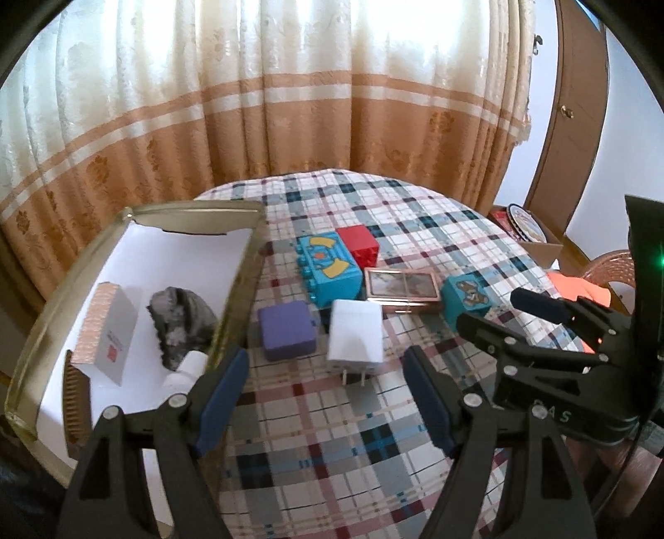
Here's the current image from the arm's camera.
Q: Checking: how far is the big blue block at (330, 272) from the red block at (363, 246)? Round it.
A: around 5 cm
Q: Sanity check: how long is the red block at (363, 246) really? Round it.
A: around 5 cm
